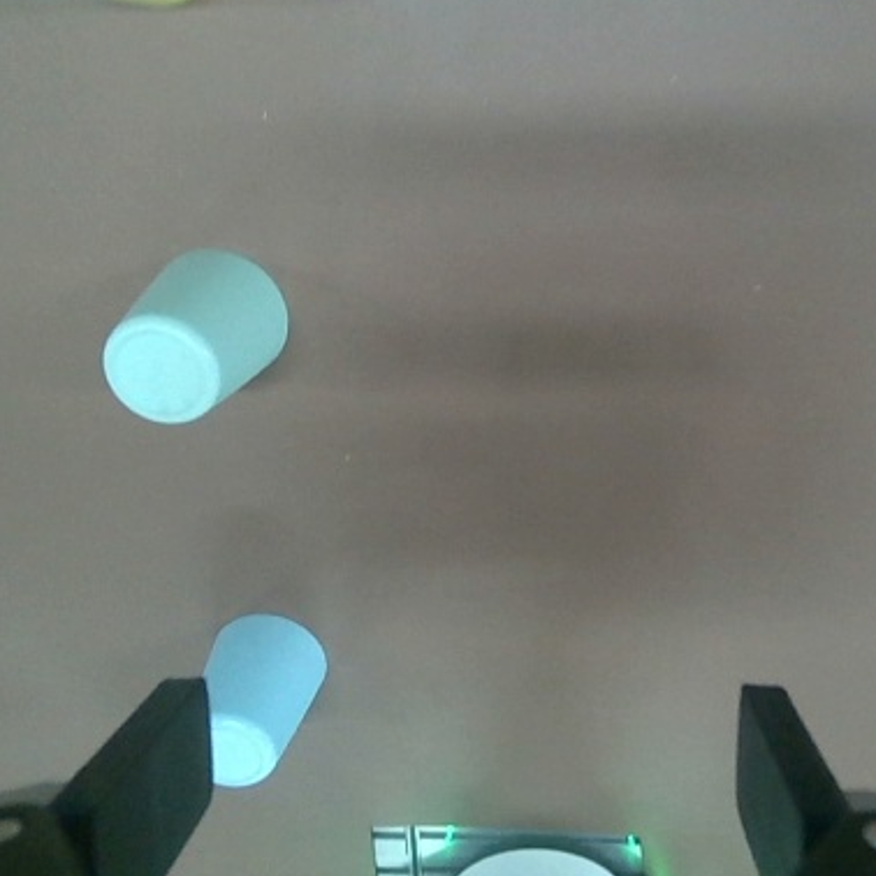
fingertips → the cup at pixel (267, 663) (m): 0.44
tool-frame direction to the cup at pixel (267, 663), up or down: down
